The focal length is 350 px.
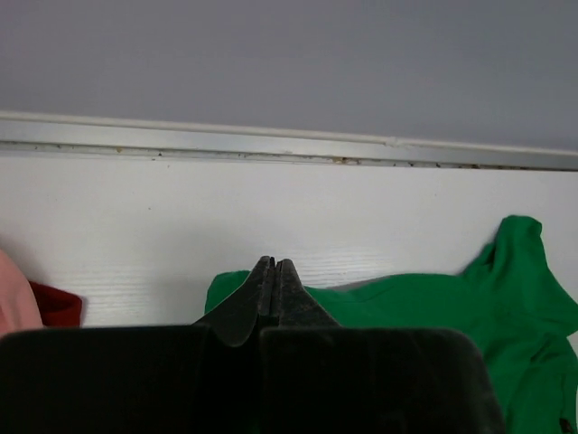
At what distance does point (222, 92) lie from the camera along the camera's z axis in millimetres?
316

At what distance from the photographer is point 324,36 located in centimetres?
24.9

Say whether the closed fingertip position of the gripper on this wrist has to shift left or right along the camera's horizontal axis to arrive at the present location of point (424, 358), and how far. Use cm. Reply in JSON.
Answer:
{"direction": "right", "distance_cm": 1.8}

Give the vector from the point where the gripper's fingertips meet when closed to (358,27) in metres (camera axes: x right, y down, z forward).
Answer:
(0.052, -0.150, 0.092)

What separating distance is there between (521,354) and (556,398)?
9.9 cm

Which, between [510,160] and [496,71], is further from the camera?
[510,160]

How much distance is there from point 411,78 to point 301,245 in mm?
197

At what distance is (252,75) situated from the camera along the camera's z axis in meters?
0.29

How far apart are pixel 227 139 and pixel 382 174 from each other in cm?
19.3

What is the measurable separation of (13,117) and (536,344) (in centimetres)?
62.8

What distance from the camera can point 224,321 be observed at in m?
0.08

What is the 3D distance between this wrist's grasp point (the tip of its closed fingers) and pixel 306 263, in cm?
24.3

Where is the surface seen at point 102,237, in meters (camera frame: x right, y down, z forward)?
(-0.178, 0.014, 0.330)

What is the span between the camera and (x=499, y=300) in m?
0.45

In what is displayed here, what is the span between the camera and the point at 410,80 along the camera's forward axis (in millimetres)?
315

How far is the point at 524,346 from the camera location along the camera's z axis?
0.43 m

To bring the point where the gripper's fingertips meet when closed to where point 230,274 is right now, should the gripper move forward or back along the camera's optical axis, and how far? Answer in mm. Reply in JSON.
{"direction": "forward", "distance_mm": 202}

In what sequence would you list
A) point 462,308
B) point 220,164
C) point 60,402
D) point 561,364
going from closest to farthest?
point 60,402 < point 220,164 < point 462,308 < point 561,364

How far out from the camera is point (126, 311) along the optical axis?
327 mm

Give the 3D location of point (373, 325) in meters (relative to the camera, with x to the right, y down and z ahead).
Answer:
(0.090, 0.112, 0.386)

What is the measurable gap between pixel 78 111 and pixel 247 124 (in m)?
0.16

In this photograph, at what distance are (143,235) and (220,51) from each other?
18.5 cm

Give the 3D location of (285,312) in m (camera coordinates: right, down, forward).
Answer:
(-0.001, 0.022, 0.086)

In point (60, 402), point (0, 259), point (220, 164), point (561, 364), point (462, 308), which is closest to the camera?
point (60, 402)

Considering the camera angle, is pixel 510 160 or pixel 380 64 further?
pixel 510 160

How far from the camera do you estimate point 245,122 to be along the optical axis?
0.38 m

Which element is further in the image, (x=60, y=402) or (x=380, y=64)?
(x=380, y=64)
